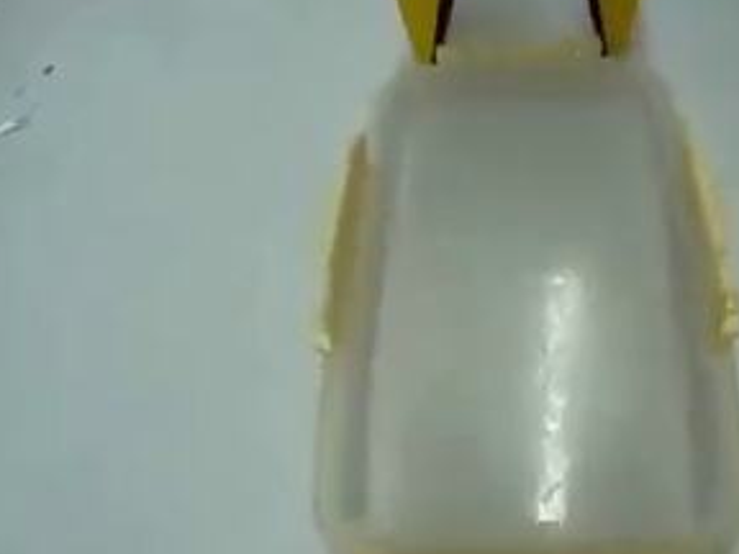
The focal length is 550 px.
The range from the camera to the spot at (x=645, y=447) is 12.4 centimetres.
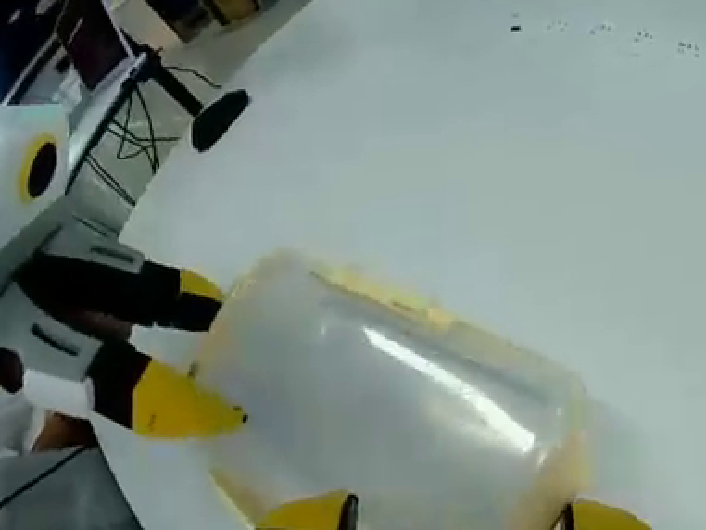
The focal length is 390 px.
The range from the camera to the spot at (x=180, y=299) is 19.7 centimetres.
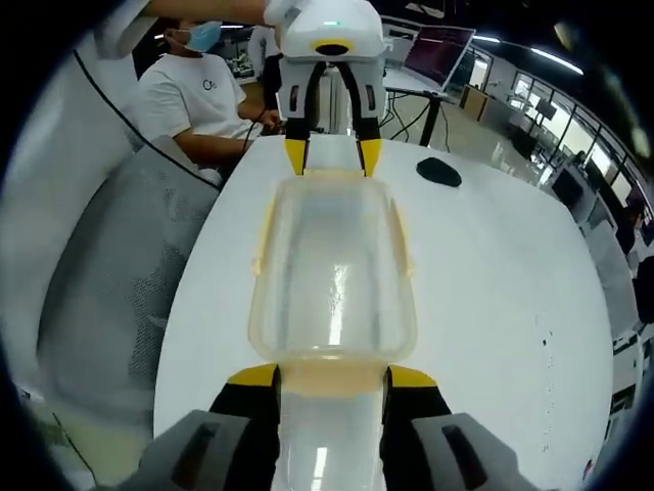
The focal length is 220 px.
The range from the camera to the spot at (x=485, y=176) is 43.0 centimetres.
